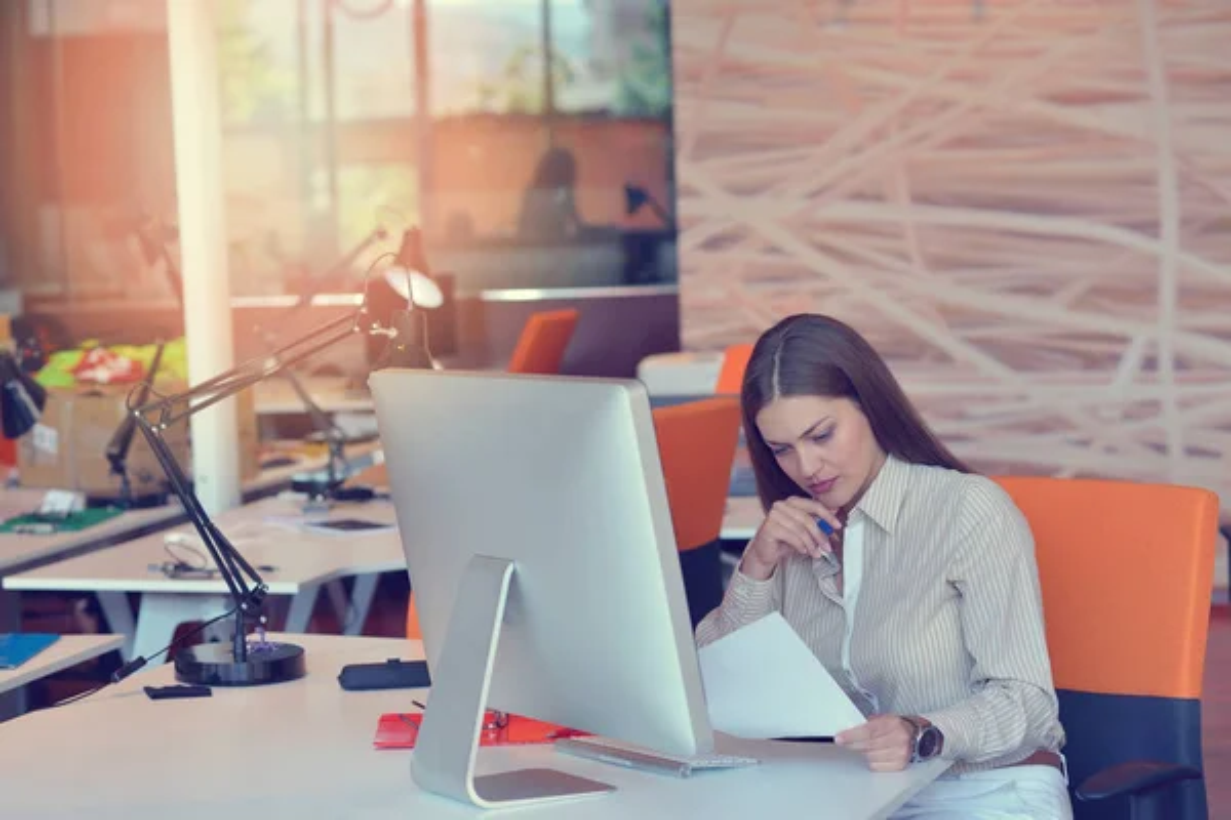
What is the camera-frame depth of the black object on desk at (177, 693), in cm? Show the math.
Edge pixels: (144, 693), (211, 689)
Physical size across the line of sight ≈ 9.2 cm
Apparent size = √((211 − 144)² + (693 − 689)²) = 67 px
Focal length ≈ 1850 px
Distance = focal length × physical size / apparent size = 1850 × 9.2 / 67 = 254.0 cm
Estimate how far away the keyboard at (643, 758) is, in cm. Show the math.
Edge pixels: (554, 742), (755, 764)
Physical size across the line of sight ≈ 23.4 cm
Apparent size = √((755 − 554)² + (764 − 742)²) = 202 px
Distance = focal length × physical size / apparent size = 1850 × 23.4 / 202 = 214.3 cm
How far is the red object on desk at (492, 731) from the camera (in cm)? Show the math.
Edge pixels: (374, 734), (584, 731)
Physical size across the line of sight ≈ 25.8 cm
Apparent size = √((584 − 374)² + (734 − 731)²) = 210 px
Distance = focal length × physical size / apparent size = 1850 × 25.8 / 210 = 227.3 cm
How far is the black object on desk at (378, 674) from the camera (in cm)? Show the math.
Edge pixels: (337, 677), (429, 671)
Physical size across the line of sight ≈ 12.6 cm
Apparent size = √((429 − 337)² + (677 − 671)²) = 92 px
Distance = focal length × physical size / apparent size = 1850 × 12.6 / 92 = 253.4 cm
